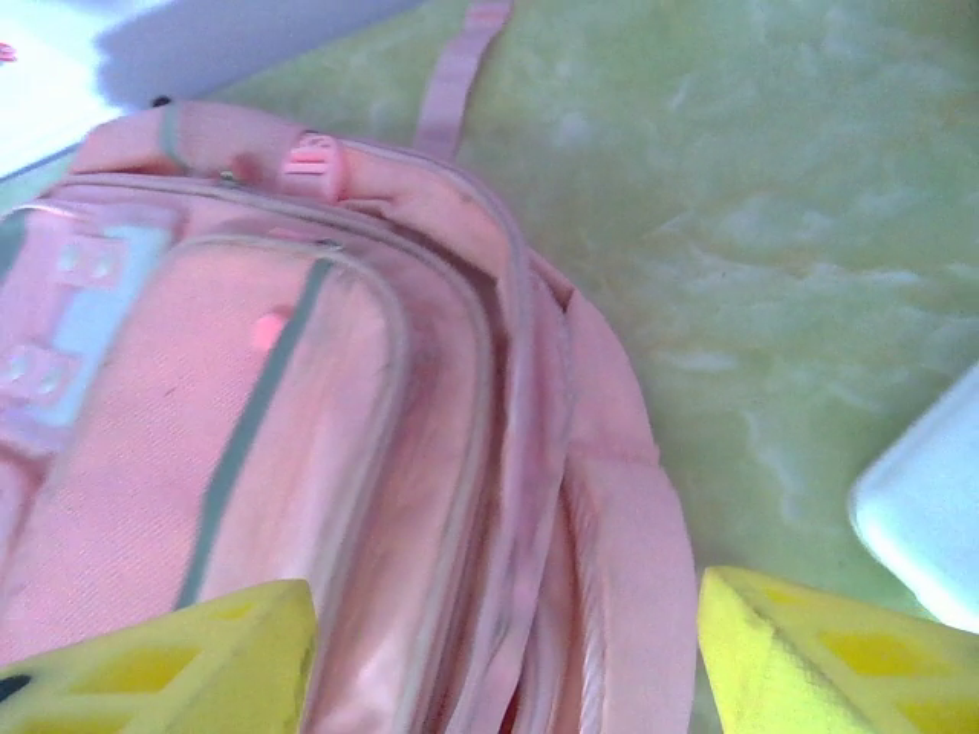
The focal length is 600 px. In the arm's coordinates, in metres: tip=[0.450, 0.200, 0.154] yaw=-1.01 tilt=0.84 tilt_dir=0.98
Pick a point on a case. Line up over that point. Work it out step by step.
Case: pixel (927, 513)
Spot straight below the gripper: (631, 579)
Error right in the picture: about 0.078 m
Error up in the picture: about 0.016 m
Picture right, in the arm's axes = (cos(yaw), sin(yaw)) = (cos(-1.01), sin(-1.01)) = (0.532, -0.847)
Picture up, in the arm's axes = (-sin(yaw), cos(yaw)) = (0.847, 0.532)
Move = error right * picture right + error up * picture up = 0.078 * (0.532, -0.847) + 0.016 * (0.847, 0.532) = (0.055, -0.058) m
New position = tip + move = (0.450, 0.200) + (0.055, -0.058) = (0.505, 0.142) m
Length of the move = sqrt(0.055^2 + (-0.058)^2) = 0.080 m
Already lined up (within 0.02 m)? 0.080 >= 0.02, so no
